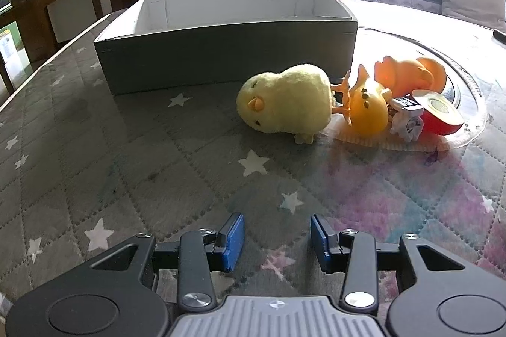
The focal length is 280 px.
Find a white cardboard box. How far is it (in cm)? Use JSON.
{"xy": [237, 31], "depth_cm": 24.6}
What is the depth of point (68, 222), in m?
0.162
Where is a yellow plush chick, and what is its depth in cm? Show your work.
Location: (294, 100)
Endpoints: (243, 84), (331, 112)
Size in pixels = sqrt((331 - 243)**2 + (112 - 84)**2) = 92 px
True size ~ 7.0 cm
Depth = focal length * true size / size in pixels = 280 * 7.0 / 92 = 21.3 cm
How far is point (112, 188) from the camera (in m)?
0.187
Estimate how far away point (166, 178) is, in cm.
19.6
